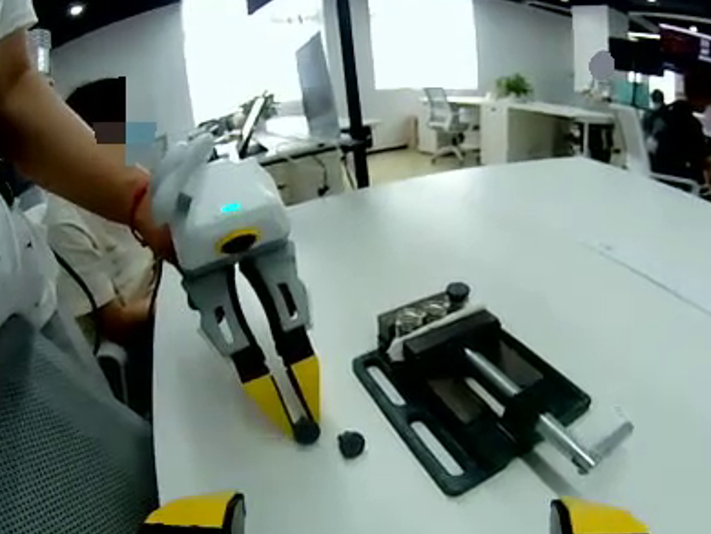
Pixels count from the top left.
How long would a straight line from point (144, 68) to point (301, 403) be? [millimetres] About 4620 millimeters.
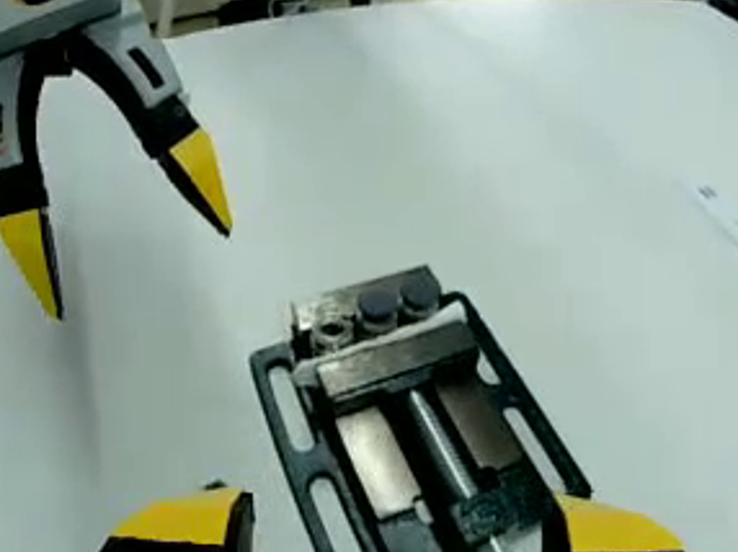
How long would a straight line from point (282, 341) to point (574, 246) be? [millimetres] About 221 millimeters.
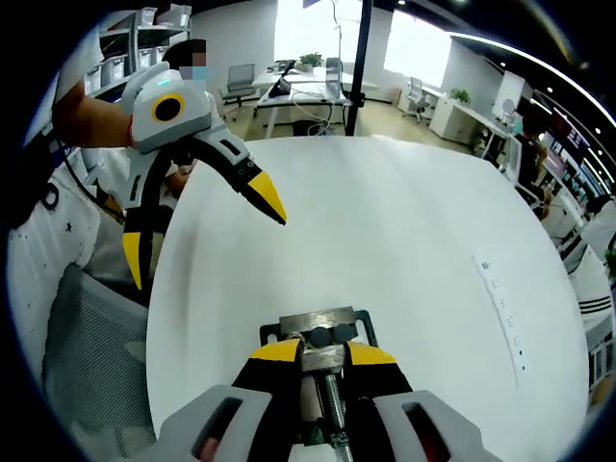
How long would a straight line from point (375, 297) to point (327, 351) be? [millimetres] About 117 millimeters.
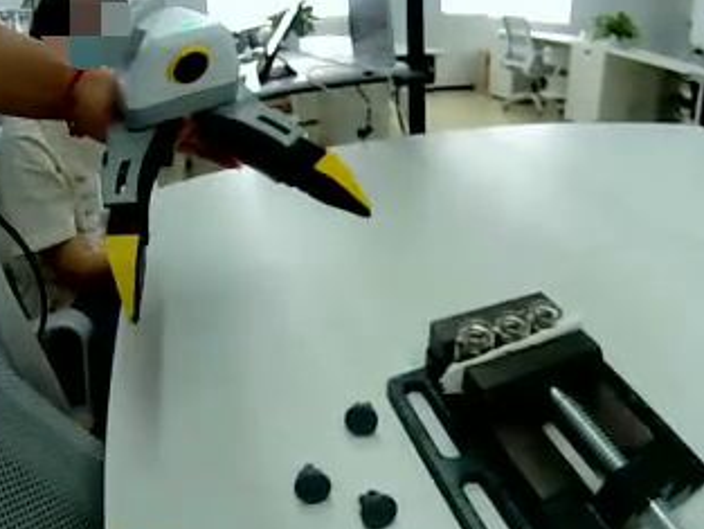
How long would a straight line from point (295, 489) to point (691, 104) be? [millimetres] About 3909 millimeters.
